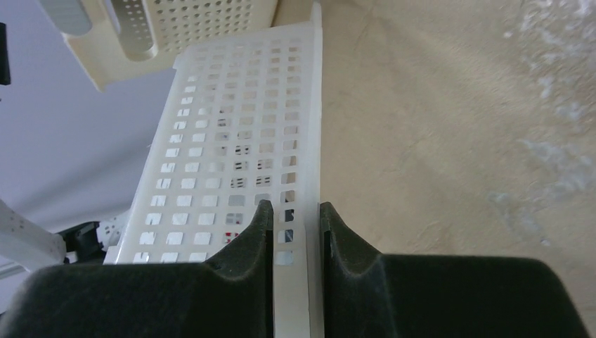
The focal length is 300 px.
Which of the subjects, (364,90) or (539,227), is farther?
(364,90)

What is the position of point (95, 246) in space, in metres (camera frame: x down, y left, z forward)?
(0.144, 0.412, 0.595)

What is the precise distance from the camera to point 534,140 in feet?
0.443

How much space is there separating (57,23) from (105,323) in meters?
0.269

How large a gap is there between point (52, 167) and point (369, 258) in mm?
971

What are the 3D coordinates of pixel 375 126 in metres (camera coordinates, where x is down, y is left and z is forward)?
(-0.037, -0.056, 0.238)

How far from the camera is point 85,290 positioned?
0.106 feet

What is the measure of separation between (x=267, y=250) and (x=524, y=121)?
0.130 meters

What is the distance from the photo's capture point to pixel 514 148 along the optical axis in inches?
5.72

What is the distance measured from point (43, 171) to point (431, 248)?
37.30 inches

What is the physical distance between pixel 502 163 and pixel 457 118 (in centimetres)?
3.3

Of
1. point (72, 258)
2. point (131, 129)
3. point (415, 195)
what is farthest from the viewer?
point (131, 129)

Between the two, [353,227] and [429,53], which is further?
[353,227]

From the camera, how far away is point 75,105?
72.0 cm

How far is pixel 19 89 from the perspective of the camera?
0.655 m

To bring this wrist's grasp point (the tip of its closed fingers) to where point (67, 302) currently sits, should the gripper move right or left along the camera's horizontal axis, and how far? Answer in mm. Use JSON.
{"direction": "left", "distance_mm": 24}

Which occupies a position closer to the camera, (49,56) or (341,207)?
(341,207)

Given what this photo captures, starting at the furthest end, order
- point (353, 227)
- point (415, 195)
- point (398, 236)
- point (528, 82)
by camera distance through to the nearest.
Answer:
point (353, 227) > point (398, 236) > point (415, 195) > point (528, 82)

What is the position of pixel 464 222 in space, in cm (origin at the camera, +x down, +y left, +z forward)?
(3.1, -10.1, 18.9)

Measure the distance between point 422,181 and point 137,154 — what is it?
0.855 meters

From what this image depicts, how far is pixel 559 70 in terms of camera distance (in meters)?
0.118

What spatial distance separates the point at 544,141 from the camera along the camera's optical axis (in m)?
0.132

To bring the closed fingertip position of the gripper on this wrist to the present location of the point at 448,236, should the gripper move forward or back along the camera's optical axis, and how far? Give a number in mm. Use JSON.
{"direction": "forward", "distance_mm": 57}

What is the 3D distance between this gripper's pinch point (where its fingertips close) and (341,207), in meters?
0.204

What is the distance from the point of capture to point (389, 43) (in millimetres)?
195

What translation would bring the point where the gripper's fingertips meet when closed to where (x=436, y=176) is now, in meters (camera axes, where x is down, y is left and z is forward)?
(-0.014, -0.088, 0.049)

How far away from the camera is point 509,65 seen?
0.441 ft
